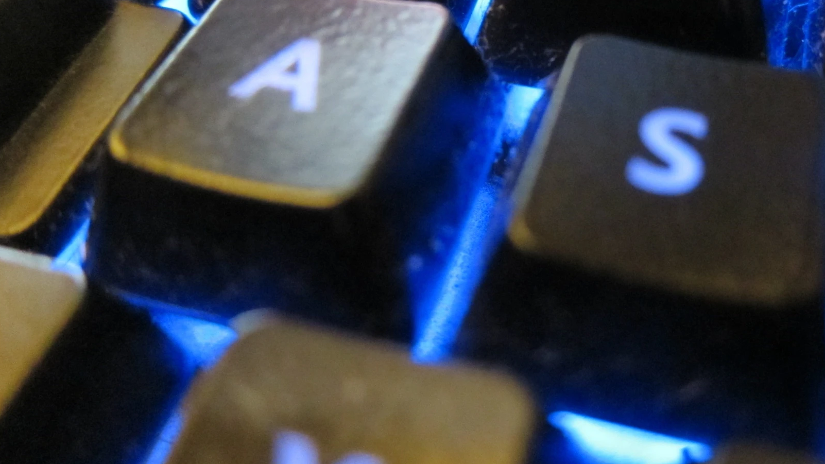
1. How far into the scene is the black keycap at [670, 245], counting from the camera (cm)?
Maybe 5.0cm.
